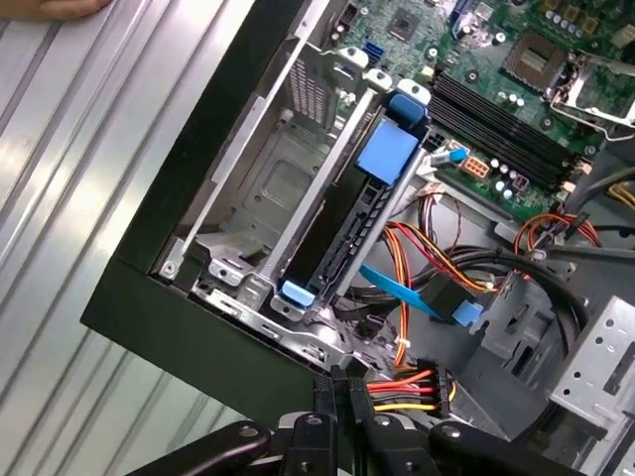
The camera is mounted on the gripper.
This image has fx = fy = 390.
the surface at x=202, y=239 range from camera	0.208 metres
the disk @ x=342, y=223 depth estimate	0.199 metres
measured depth of the surface at x=405, y=312	0.265 metres
